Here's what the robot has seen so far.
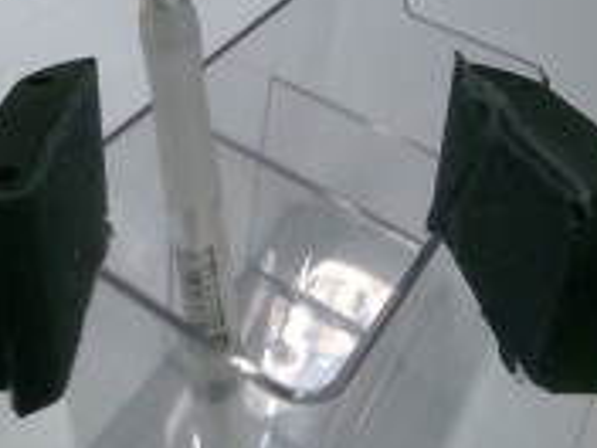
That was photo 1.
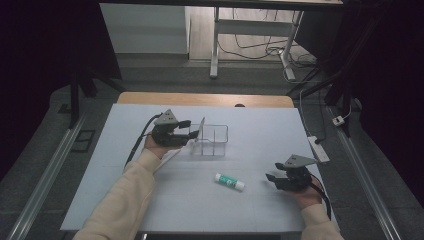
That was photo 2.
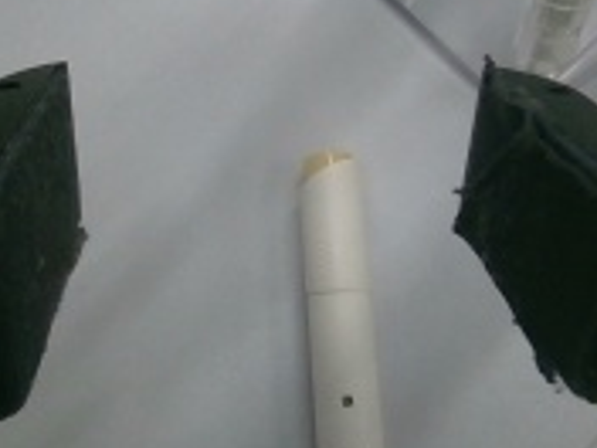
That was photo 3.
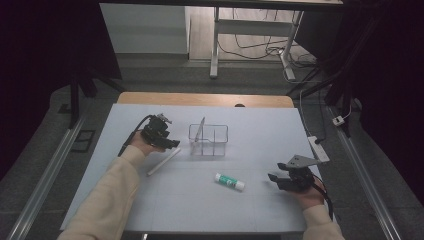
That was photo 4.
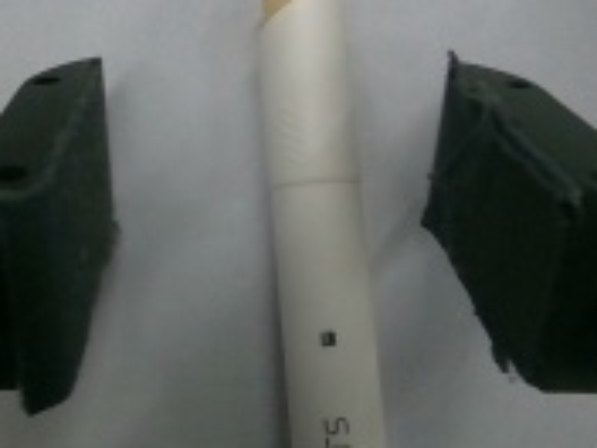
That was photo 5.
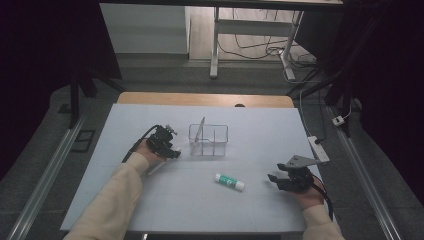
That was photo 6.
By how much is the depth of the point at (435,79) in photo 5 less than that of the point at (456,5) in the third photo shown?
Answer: 0.056 metres.
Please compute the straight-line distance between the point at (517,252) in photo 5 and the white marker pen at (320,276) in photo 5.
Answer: 0.027 metres.
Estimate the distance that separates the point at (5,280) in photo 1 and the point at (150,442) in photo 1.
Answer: 0.095 metres.
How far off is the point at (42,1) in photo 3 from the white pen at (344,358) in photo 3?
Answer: 0.099 metres.
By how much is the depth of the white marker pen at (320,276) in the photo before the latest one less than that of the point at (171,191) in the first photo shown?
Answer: 0.045 metres.
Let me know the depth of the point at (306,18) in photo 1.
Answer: 0.188 metres.
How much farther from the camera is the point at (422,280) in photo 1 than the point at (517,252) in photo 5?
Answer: 0.038 metres.
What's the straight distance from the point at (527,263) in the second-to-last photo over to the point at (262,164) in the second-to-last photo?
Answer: 0.042 metres.
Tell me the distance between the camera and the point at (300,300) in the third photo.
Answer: 0.152 metres.
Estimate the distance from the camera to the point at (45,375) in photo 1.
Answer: 0.087 metres.
